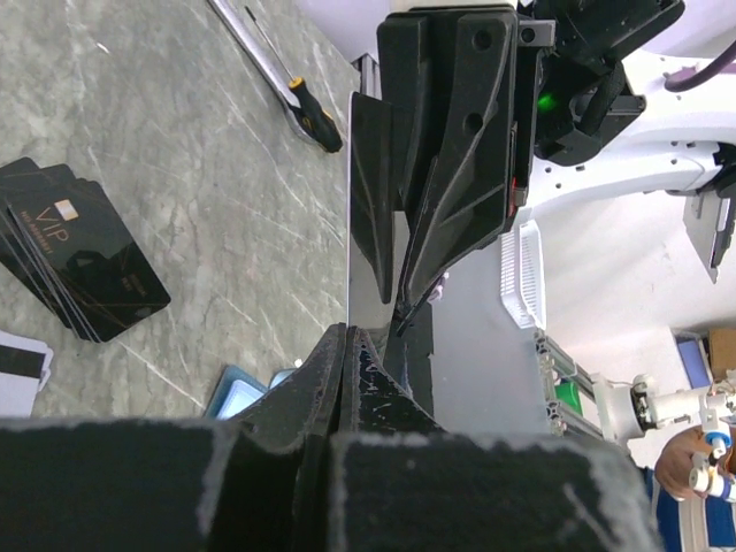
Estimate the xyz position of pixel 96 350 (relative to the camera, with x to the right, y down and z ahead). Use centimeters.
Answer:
(-14.9, 4.1, 27.0)

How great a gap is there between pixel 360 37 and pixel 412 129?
0.504m

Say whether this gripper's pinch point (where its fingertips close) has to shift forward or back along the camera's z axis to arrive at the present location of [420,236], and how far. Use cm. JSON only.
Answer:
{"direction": "forward", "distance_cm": 6.3}

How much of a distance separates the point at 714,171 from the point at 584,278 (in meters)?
1.403

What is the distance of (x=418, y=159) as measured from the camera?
219mm

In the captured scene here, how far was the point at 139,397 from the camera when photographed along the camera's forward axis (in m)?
0.282

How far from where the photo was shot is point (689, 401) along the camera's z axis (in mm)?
1003

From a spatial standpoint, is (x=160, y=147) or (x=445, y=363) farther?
(x=445, y=363)

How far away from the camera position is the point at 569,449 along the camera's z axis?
0.108ft

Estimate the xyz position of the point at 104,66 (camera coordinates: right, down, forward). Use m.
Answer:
(-0.178, -0.141, 0.333)

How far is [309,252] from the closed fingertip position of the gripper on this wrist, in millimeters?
308

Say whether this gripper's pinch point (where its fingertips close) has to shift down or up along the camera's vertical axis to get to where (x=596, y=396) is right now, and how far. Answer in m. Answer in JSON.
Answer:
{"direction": "down", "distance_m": 0.239}

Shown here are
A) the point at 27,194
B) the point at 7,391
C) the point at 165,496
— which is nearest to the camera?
the point at 165,496

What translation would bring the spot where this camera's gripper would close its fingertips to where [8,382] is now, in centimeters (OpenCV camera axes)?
(-16.2, 3.1, 8.0)

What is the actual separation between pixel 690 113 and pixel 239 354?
1.240 ft

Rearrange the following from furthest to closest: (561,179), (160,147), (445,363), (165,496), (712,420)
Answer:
(712,420), (445,363), (561,179), (160,147), (165,496)

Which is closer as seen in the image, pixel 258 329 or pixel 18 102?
pixel 18 102

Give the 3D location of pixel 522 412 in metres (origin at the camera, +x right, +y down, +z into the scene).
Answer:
(0.234, 0.206, 0.748)

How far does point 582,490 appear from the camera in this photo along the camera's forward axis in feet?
0.102

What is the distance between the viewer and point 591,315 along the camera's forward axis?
2082 millimetres

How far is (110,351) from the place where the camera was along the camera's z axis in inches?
10.91

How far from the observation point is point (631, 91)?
0.333 meters

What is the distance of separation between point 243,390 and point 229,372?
2.0cm

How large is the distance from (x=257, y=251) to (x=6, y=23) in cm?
20.7

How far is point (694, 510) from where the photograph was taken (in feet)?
3.267

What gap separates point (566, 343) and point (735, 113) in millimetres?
2164

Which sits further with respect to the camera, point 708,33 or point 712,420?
point 712,420
